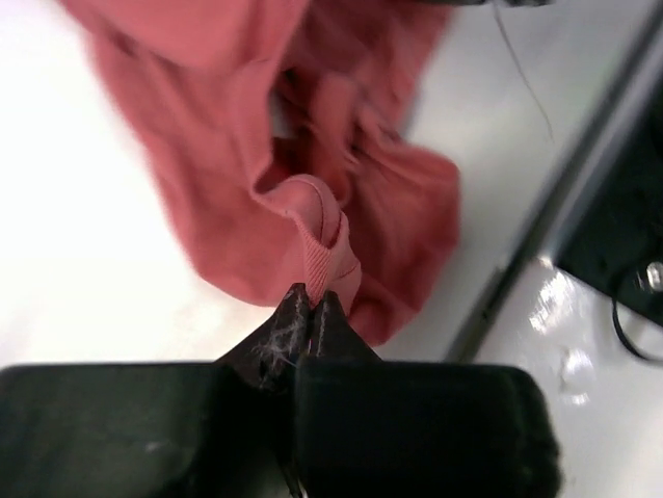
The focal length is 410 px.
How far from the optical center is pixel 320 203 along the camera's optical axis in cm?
15.2

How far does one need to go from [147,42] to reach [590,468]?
0.962ft

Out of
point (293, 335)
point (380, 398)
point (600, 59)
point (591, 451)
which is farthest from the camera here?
point (600, 59)

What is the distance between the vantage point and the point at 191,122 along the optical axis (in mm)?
206

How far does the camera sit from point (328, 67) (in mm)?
210

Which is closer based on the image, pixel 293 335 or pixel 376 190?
pixel 293 335

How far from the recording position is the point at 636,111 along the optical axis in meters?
0.205

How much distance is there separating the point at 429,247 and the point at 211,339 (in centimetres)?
12.0

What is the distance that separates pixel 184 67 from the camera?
0.203m

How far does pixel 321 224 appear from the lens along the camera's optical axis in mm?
146

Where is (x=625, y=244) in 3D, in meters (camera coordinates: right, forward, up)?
(0.140, 0.192, 0.002)

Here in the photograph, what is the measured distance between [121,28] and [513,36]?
0.684 ft

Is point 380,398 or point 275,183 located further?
point 275,183

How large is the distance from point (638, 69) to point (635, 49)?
0.044 feet

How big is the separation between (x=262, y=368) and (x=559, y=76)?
23.0 cm

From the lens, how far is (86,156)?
231 millimetres

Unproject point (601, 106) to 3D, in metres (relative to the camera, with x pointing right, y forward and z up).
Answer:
(0.144, 0.216, 0.076)

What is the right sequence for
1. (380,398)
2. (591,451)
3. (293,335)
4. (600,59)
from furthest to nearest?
(600,59), (591,451), (293,335), (380,398)

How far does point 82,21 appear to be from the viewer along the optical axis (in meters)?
0.226

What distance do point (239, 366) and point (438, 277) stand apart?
0.487ft

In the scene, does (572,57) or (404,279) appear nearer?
(404,279)

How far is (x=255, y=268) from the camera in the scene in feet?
0.655

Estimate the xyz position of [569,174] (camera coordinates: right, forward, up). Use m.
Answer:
(0.124, 0.211, 0.039)
